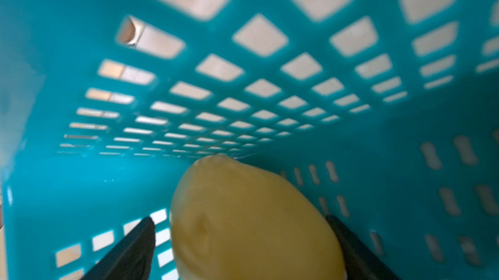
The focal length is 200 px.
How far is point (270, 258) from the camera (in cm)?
6.7
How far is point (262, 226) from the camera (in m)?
0.072
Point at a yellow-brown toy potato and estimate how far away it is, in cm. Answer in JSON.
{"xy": [255, 243], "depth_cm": 7.0}
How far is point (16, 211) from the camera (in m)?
0.112
